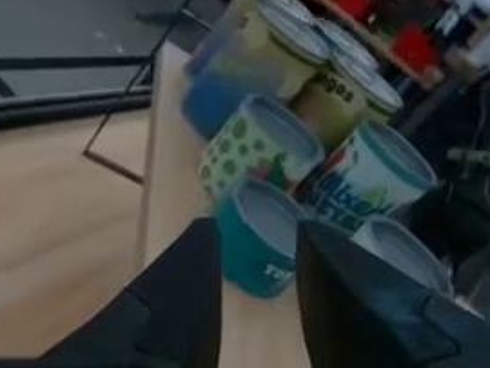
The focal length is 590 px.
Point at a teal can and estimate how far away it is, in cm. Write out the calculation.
Position in the image: (258, 214)
Opposite edges: (245, 290), (266, 182)
Apparent size = √((266 - 245)² + (290 - 182)²) = 110 px
True size ≈ 6.5 cm
Distance from the camera = focal length · true size / apparent size = 590 · 6.5 / 110 = 34.9 cm
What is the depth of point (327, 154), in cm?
43.6
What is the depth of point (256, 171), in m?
0.357
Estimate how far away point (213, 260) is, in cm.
8.6
